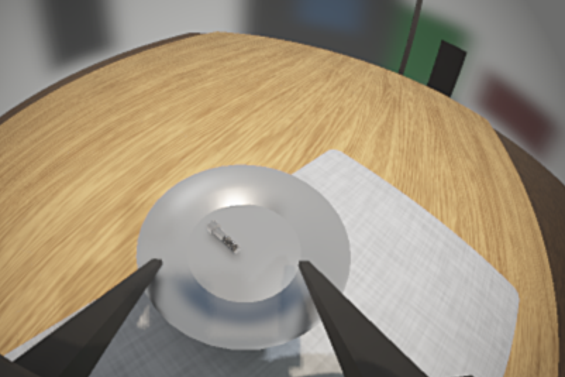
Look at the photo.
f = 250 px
Pointing the fingers straight at point (152, 180) calls for a shift of 3 inches left and 2 inches up.
The end effector points straight at point (276, 78) after shifting 3 inches right and 8 inches up.
From the lens, the bolt at (223, 236) is about 7 inches away.
Seen from the hand camera, aiming at the plate at (252, 277) calls for a shift down.
Along the gripper's pointing direction, point (276, 78) lies ahead of the fingertips by 12 inches.
The plate at (252, 277) lies to the gripper's right.
